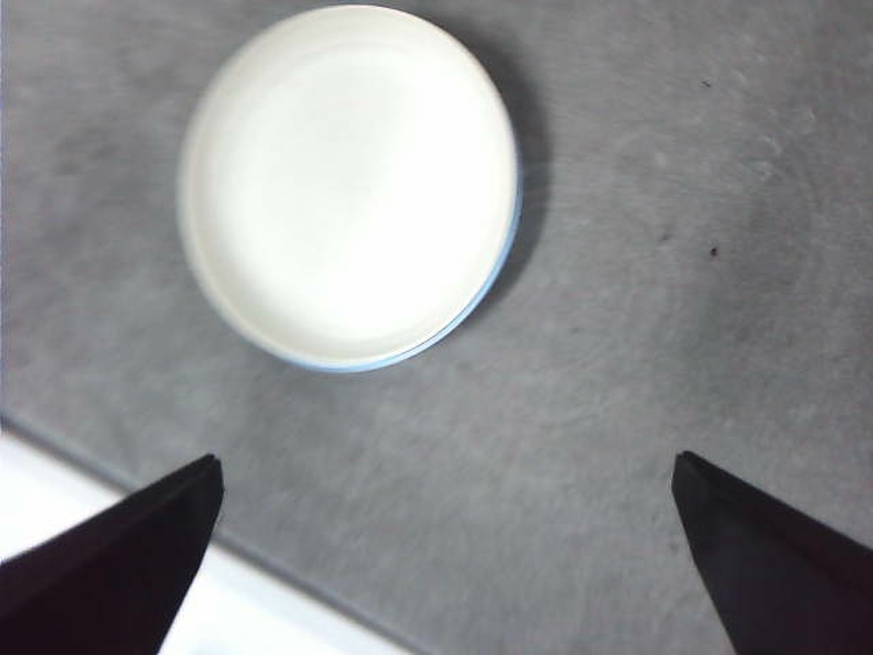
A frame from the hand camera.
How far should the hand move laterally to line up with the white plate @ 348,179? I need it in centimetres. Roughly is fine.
From here, 6 centimetres left.
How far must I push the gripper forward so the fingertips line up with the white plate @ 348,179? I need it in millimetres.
It's 279 millimetres.
